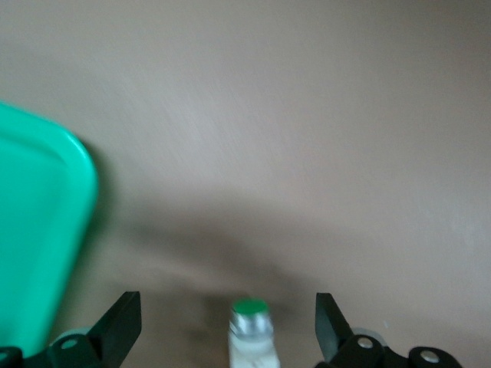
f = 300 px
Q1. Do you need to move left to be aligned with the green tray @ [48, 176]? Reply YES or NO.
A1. YES.

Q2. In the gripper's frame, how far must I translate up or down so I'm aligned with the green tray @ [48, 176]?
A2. Up 0.066 m.

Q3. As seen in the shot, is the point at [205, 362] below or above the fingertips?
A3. Below.

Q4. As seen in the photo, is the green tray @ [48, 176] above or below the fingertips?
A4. Above.

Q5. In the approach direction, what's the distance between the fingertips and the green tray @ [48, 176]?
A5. ~0.043 m.

